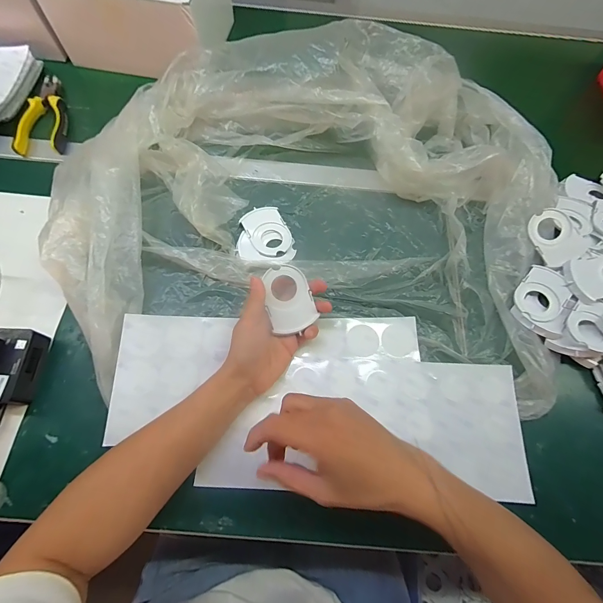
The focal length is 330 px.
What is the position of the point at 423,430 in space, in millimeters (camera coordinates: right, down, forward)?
(136, 143, 362)

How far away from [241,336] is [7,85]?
1.811 ft

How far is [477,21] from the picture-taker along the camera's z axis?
729mm

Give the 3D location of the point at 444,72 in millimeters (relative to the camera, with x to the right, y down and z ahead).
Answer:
(202, -324, 460)

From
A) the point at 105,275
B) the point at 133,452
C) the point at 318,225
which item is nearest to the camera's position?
the point at 133,452

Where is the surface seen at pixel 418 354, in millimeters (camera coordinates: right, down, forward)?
(139, 63, 389)

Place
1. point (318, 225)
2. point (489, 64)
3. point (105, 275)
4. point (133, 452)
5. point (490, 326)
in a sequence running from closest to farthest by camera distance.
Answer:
point (133, 452) < point (105, 275) < point (490, 326) < point (318, 225) < point (489, 64)

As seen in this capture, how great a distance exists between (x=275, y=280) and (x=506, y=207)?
32.0 centimetres

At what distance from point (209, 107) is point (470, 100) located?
37.8cm

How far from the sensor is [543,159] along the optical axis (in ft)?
1.395

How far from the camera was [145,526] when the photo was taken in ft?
1.004

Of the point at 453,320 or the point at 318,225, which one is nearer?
the point at 453,320

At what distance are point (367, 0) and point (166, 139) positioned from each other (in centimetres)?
84.5

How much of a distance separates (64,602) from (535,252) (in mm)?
581

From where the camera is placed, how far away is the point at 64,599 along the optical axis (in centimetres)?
22.2

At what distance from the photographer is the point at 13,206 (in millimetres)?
451

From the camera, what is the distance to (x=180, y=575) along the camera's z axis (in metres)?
0.442

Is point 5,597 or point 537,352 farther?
point 537,352

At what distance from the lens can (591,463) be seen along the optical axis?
0.354 metres

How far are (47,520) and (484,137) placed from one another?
2.209 feet

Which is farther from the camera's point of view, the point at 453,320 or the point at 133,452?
the point at 453,320

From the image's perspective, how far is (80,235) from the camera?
14.74 inches

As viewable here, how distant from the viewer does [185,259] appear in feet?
1.354
